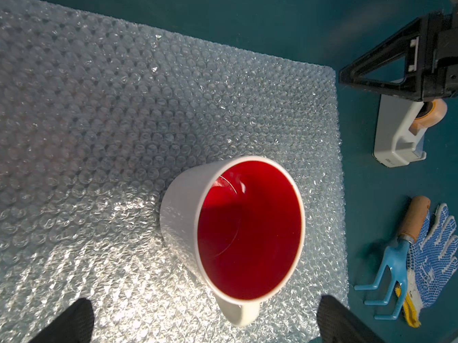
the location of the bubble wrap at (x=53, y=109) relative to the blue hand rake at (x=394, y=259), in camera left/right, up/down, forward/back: 37cm to the left, 16cm up and 15cm back
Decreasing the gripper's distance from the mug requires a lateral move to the right.
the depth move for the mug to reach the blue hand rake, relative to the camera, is farther
